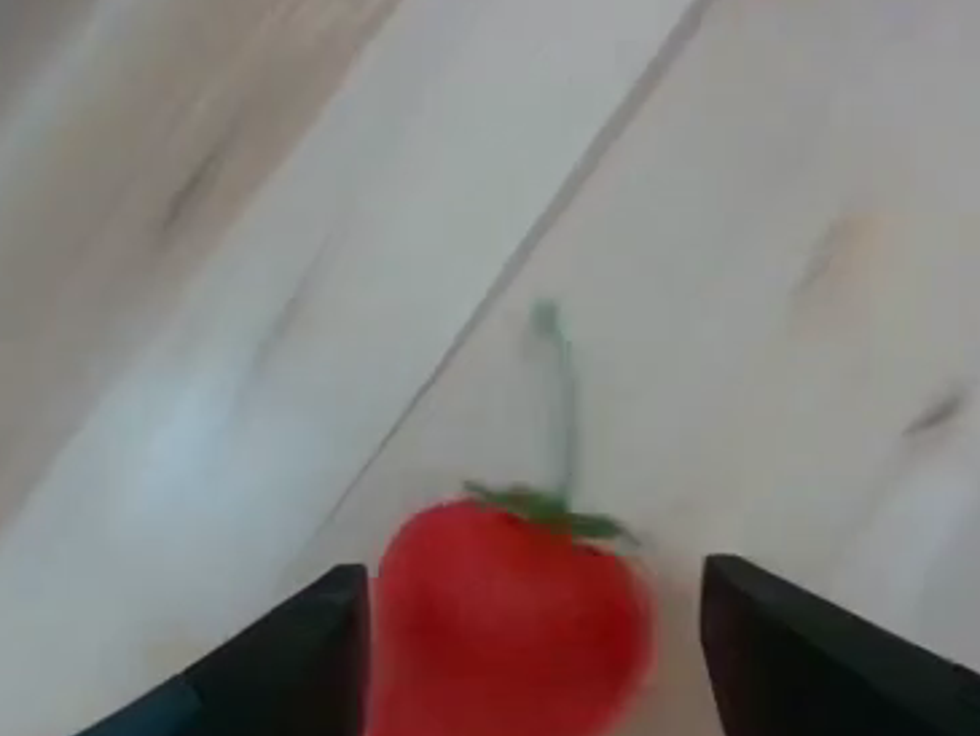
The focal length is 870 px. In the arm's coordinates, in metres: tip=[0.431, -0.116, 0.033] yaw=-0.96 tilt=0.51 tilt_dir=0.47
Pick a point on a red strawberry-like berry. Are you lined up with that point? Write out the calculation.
Red strawberry-like berry: at (506, 646)
Where the gripper would land: (510, 595)
Error right in the picture ≈ -0.001 m
Error up in the picture ≈ -0.008 m
Picture right, in the arm's axes = (cos(yaw), sin(yaw)) = (cos(-0.96), sin(-0.96)) = (0.574, -0.819)
Picture up, in the arm's axes = (-sin(yaw), cos(yaw)) = (0.819, 0.574)
Move = error right × picture right + error up × picture up = -0.001 × (0.574, -0.819) + (-0.008) × (0.819, 0.574) = (-0.007, -0.004) m
New position = tip + move = (0.431, -0.116) + (-0.007, -0.004) = (0.424, -0.120) m
Distance to move = √((-0.007)² + (-0.004)²) = 0.008 m
Lined up (within 0.02 m)? 0.008 < 0.02, so yes
